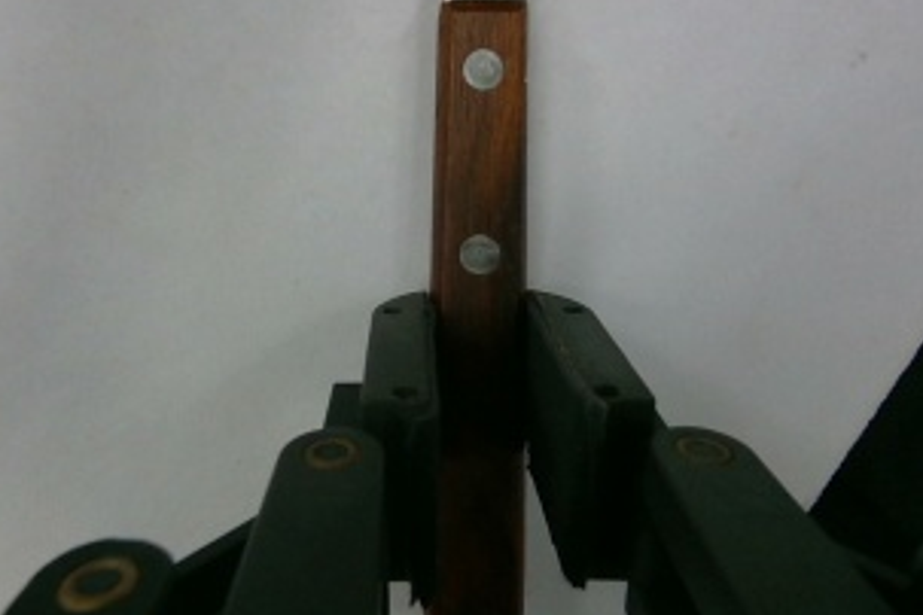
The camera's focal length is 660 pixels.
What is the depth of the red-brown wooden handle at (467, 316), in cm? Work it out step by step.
Actual size ≈ 1.0 cm
Endpoints: (439, 316), (516, 316)
Size in pixels = 516 - 439 = 77 px
Depth = focal length · actual size / size in pixels = 660 · 1.0 / 77 = 8.6 cm
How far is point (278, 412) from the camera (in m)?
0.110
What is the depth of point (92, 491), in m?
0.113
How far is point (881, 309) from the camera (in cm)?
10.8
